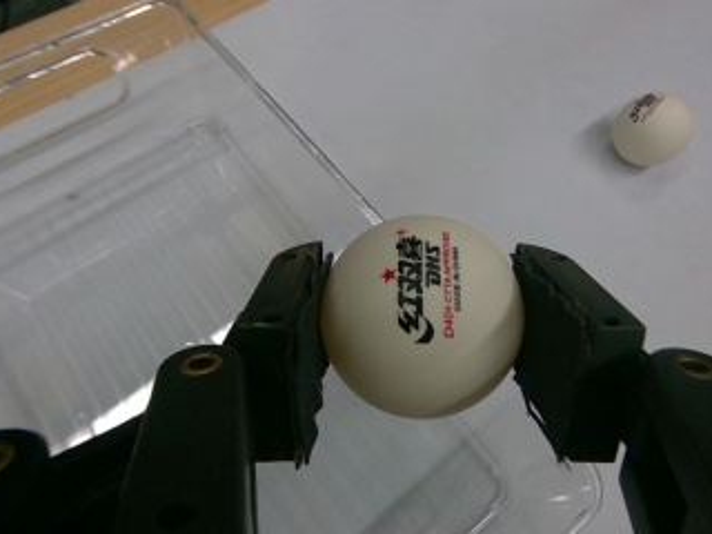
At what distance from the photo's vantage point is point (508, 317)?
0.251ft

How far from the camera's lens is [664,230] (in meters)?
0.261

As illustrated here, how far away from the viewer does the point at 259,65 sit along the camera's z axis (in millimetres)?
295

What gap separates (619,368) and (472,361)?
2.0cm

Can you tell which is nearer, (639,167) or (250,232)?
(250,232)

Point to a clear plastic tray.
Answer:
(123, 256)

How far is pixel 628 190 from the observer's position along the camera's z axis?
270 mm

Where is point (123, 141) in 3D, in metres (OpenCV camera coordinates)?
(-0.128, -0.070, 0.271)

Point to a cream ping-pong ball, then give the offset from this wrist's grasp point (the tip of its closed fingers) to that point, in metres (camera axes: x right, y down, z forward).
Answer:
(421, 314), offset (-0.004, 0.000, -0.041)

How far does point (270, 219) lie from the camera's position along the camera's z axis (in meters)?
0.254

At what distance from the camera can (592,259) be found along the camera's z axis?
0.252m

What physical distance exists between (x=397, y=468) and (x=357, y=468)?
17 millimetres

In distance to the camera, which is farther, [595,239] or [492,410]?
[595,239]

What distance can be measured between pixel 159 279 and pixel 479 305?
20.2cm

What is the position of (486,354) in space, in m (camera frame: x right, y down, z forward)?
(0.020, 0.014, 0.074)

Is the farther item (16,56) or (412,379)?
(16,56)

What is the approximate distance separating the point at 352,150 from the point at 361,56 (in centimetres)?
7.1

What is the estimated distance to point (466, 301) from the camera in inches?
2.91

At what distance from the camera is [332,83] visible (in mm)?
292
